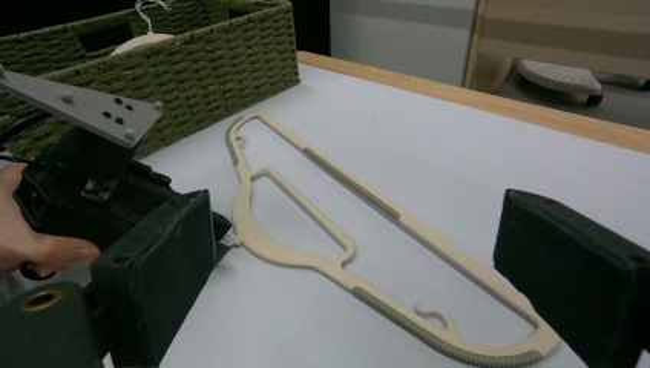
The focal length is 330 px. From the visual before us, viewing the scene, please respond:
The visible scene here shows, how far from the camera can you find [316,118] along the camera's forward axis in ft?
1.480

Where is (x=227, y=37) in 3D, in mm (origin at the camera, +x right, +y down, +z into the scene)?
(-125, -189, 429)

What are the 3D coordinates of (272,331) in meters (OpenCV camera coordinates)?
(-0.035, 0.100, 0.225)

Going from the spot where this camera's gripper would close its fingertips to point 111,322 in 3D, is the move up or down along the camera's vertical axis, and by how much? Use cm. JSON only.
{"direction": "down", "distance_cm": 1.9}

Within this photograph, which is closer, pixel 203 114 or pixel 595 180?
pixel 595 180

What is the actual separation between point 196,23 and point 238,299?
0.581 metres

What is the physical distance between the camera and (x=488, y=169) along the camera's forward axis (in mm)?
338

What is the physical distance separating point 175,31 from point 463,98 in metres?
0.522

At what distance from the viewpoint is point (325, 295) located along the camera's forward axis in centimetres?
24.3

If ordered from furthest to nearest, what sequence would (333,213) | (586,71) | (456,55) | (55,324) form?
(586,71), (456,55), (333,213), (55,324)

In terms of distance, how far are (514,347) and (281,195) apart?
0.225 m

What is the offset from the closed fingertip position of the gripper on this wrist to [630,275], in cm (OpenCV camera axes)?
(4.6, 1.0, -5.3)

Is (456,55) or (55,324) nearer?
(55,324)

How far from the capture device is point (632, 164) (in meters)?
0.322

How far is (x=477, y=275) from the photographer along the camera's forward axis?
0.242m

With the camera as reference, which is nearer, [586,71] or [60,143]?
[60,143]

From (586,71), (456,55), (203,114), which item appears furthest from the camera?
(586,71)

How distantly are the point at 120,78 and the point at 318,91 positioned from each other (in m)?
0.267

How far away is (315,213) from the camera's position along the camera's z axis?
0.306 meters

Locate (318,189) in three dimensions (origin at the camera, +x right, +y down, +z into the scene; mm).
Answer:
(-6, 6, 337)

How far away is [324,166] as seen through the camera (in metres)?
0.365

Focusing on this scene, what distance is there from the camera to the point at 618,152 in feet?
1.108

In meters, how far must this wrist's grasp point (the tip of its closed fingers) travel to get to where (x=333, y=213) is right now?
0.197

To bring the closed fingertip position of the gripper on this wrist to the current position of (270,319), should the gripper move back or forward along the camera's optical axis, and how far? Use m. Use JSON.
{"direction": "forward", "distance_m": 0.120}

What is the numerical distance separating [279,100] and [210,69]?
112 millimetres

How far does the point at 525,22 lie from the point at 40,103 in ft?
4.886

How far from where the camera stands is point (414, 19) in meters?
1.430
